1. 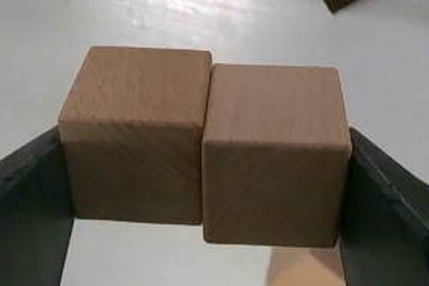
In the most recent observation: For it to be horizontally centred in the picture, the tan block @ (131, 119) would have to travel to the right.
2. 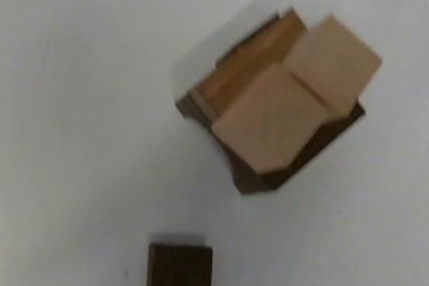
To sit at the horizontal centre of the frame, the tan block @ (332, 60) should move left.
